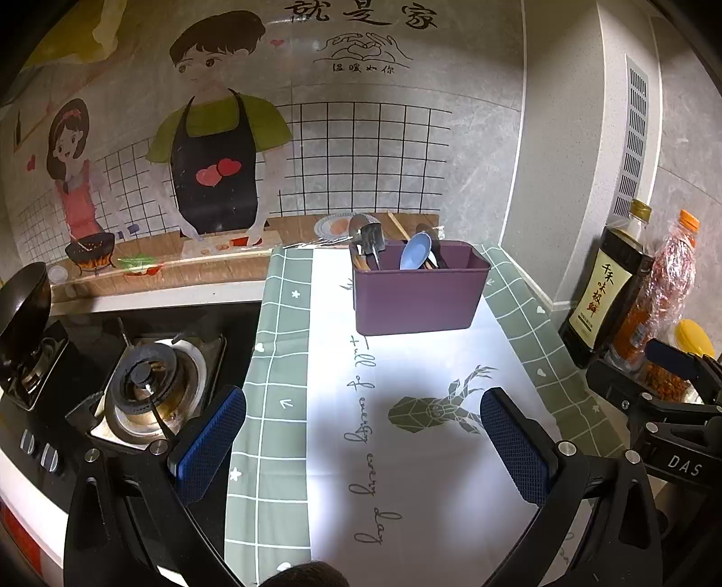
Q1. How far does the surface at column 405, row 484 lie from the point of view of this shot in millimeters?
A1. 226 mm.

Q2. Find the depth of the surface at column 465, row 529. Use millimeters.
A2. 181 mm.

Q3. Tell me the distance from the camera to the surface at column 395, row 360. Use millimeters.
A3. 357 mm.

Q4. Using depth, how far is the surface at column 348, row 366 from the surface at column 395, row 360 in millimeters?
A4. 63 mm.

Q5. What is the true 3D distance from the surface at column 359, row 304 to the surface at column 361, row 403 in millimeters?
A5. 126 mm.

Q6. Tell me if the surface at column 359, row 304 is nearer to the camera than 600 mm. True or false?
A6. True.

